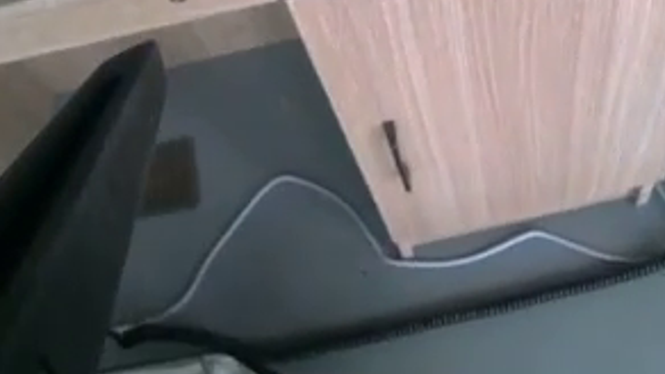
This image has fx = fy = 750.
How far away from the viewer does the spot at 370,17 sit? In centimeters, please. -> Close to 49.6 cm.
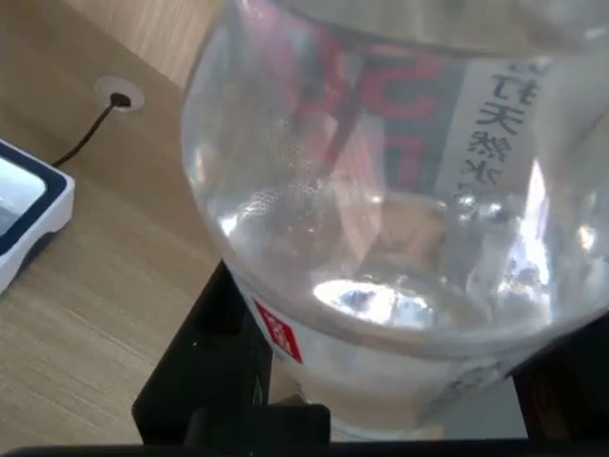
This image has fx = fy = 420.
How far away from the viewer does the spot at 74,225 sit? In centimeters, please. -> Close to 44.3 cm.
